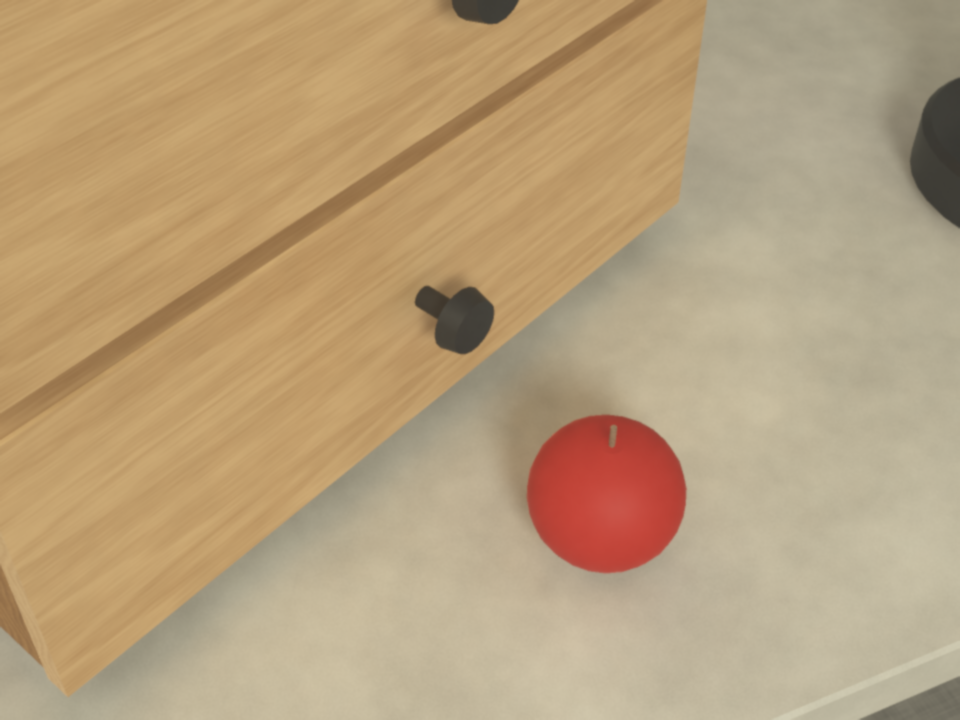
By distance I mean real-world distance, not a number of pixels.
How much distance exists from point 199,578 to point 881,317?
0.354m

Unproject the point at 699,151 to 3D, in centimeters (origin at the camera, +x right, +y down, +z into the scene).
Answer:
(12.4, -11.8, 75.3)

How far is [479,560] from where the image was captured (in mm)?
553

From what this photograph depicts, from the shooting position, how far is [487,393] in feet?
2.034

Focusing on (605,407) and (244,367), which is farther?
(605,407)

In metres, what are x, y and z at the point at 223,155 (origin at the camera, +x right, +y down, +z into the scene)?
(-0.076, -0.061, 0.395)

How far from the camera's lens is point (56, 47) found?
330 mm

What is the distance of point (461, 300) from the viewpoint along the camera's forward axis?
520mm

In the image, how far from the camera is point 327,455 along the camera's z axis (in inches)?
21.36

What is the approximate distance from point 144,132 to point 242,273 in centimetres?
9.1

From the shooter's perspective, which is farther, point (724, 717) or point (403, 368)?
point (403, 368)

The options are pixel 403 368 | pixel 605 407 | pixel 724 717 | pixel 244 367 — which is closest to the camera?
pixel 244 367

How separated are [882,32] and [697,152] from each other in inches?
7.22

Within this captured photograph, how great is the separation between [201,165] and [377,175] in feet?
0.357

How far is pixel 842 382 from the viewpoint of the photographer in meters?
0.626

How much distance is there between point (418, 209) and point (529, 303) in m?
0.121

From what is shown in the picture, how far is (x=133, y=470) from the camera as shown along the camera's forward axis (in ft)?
1.479

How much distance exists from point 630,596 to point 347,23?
25.9 centimetres

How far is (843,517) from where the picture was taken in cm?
57.0

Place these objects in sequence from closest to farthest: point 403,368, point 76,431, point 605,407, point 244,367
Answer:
point 76,431
point 244,367
point 403,368
point 605,407

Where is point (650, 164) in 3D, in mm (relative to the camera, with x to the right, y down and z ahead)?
(82, -94, 643)

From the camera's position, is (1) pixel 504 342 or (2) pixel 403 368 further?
(1) pixel 504 342

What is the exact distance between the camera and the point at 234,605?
53.6 centimetres
